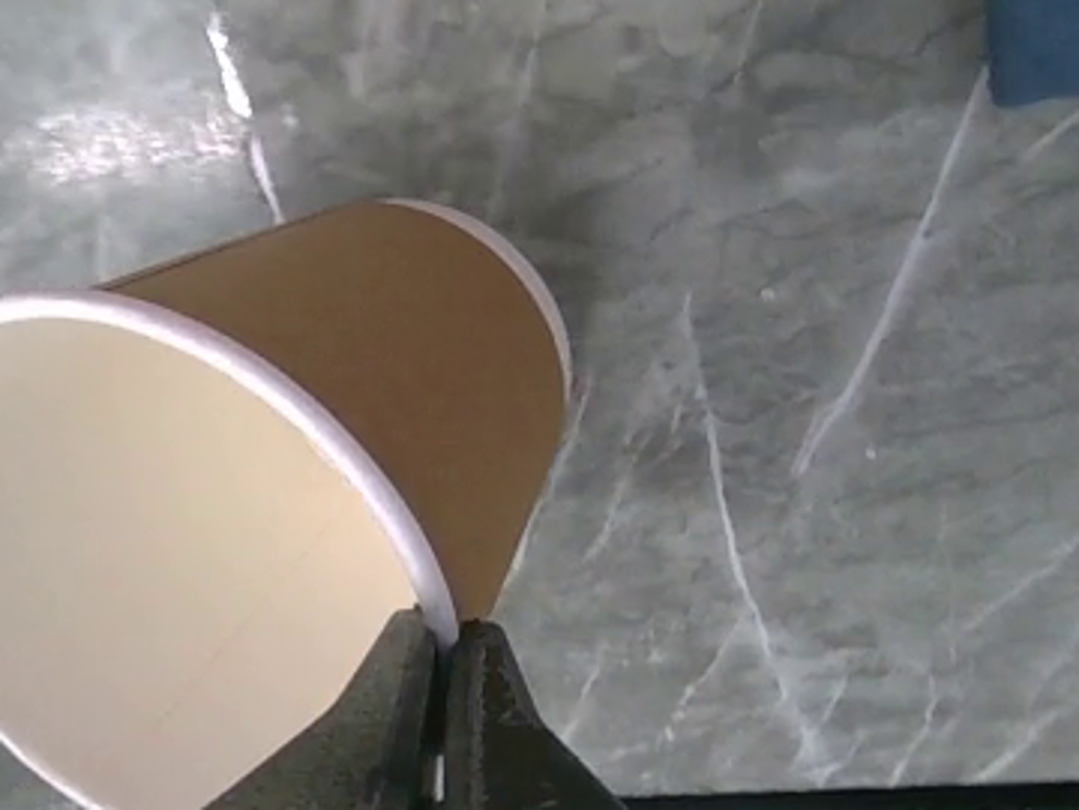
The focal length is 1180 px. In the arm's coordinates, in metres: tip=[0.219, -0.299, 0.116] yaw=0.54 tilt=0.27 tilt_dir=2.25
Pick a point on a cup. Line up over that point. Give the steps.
Cup: pixel (163, 490)
Going straight down, the gripper lands at: (464, 572)
Offset right in the picture ≈ -0.050 m
Offset up in the picture ≈ -0.007 m, after correcting for the viewing angle (in raw pixels, the point is above the landing spot)
Picture right, in the arm's axes = (cos(yaw), sin(yaw)) = (cos(0.54), sin(0.54)) = (0.858, 0.514)
Picture up, in the arm's axes = (-sin(yaw), cos(yaw)) = (-0.514, 0.858)
Move = offset right × picture right + offset up × picture up = -0.050 × (0.858, 0.514) + (-0.007) × (-0.514, 0.858) = (-0.039, -0.032) m
New position = tip + move = (0.219, -0.299) + (-0.039, -0.032) = (0.180, -0.331) m
Distance to move = √((-0.039)² + (-0.032)²) = 0.050 m
Lined up already (within 0.02 m)? 0.050 ≥ 0.02, so no
